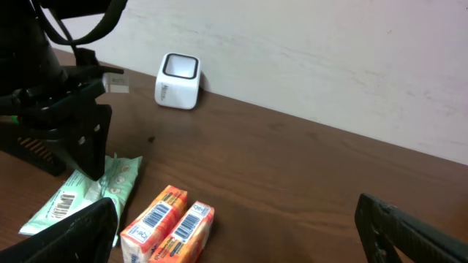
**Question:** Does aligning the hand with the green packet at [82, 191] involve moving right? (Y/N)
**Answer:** N.

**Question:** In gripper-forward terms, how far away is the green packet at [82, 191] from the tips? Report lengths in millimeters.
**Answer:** 129

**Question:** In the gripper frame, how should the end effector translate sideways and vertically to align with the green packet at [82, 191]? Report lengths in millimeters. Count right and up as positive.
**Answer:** -161, -93

